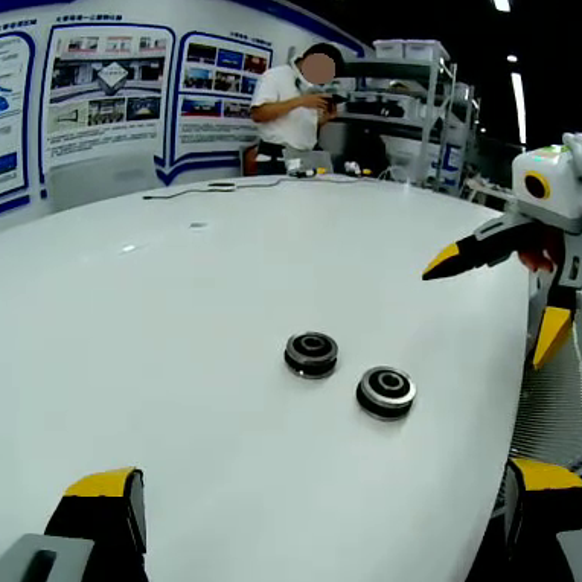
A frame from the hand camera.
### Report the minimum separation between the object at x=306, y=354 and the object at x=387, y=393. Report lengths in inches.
1.1 inches

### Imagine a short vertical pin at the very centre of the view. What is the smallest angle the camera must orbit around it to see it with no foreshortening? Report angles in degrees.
27°

